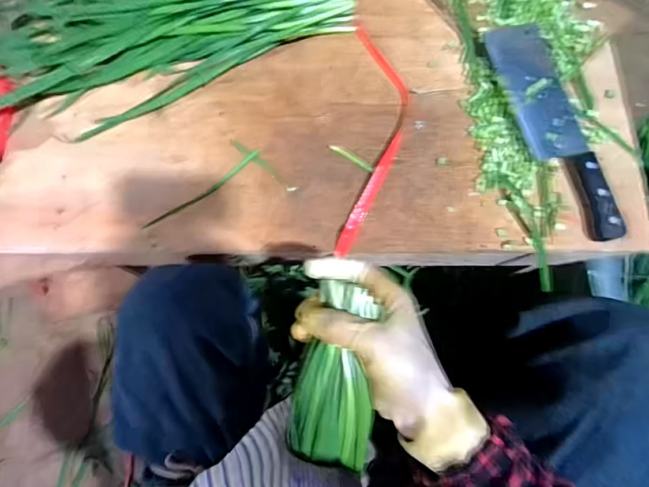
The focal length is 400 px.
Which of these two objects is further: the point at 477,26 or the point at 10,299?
the point at 10,299

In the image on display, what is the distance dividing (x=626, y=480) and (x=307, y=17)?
0.565m

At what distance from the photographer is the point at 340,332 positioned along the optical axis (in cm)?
27.2

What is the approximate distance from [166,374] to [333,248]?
203 mm

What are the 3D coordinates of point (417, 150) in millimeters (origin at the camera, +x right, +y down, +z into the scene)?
(105, -106, 457)

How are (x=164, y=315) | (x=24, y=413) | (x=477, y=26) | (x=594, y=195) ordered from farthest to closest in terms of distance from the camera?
(x=24, y=413)
(x=477, y=26)
(x=594, y=195)
(x=164, y=315)

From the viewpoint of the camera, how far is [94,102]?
46.0 cm

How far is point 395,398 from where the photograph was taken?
27.7 cm

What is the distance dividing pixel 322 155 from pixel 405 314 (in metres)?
0.233

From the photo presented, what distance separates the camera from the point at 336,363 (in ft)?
0.951

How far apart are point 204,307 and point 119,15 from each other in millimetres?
367

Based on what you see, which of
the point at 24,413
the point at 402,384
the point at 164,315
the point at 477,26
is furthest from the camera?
the point at 24,413

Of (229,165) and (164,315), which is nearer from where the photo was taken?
(164,315)

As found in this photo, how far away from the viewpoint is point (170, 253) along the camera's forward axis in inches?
16.74

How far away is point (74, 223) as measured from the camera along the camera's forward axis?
431mm

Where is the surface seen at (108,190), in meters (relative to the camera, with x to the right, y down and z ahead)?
(-0.241, -0.059, 0.438)

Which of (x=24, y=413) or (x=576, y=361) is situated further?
(x=24, y=413)

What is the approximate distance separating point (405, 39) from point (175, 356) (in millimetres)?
451

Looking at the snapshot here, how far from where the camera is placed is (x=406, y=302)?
30.3 cm

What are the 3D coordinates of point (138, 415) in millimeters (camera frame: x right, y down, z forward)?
(-169, 156, 357)

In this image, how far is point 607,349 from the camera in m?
0.371

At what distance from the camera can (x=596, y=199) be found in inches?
16.94
